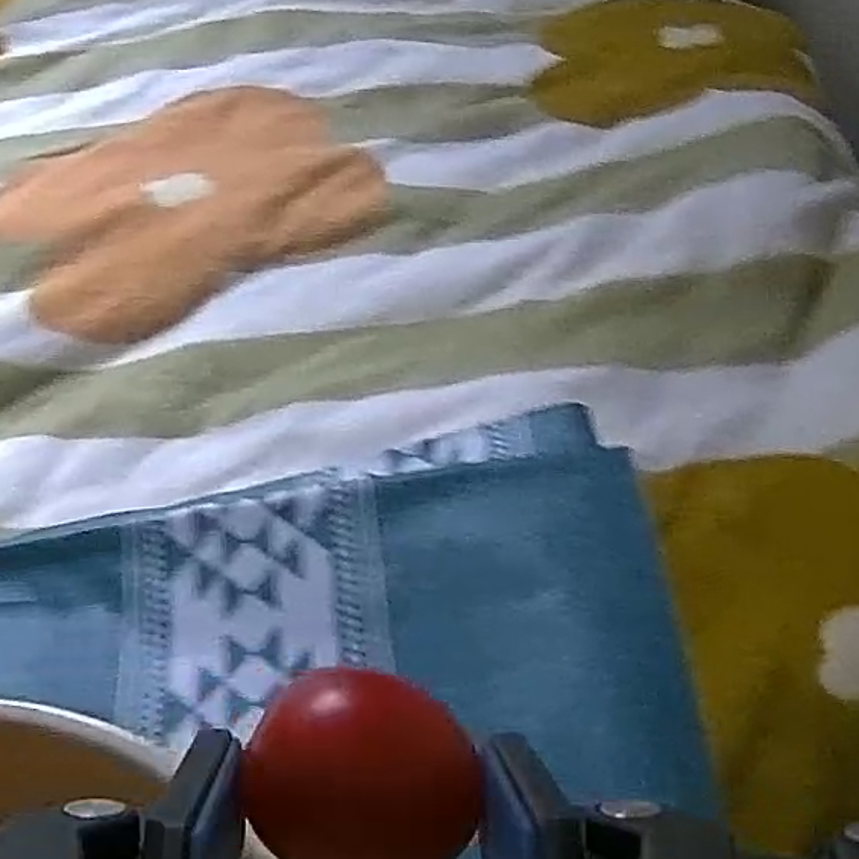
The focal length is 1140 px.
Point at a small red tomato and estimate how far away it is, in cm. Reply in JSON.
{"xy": [357, 767], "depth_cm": 13.1}
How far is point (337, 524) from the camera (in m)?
0.310
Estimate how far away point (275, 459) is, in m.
0.603
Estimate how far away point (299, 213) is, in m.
0.741
